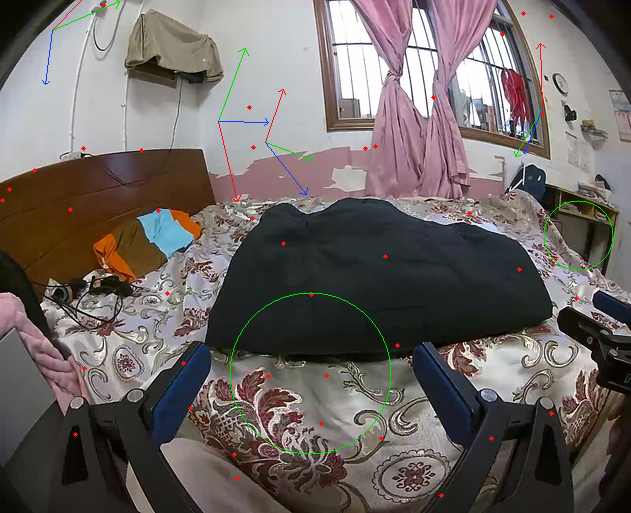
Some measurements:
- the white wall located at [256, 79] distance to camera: 1224 mm
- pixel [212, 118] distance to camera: 1365 mm
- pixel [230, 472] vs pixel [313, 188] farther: pixel [313, 188]
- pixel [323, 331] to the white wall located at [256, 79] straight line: 1707 mm
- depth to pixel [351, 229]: 357 mm
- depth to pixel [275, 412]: 216 mm
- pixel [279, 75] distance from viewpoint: 1201 mm
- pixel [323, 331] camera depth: 264 mm
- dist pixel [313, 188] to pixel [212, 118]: 906 mm
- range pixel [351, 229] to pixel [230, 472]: 345 mm
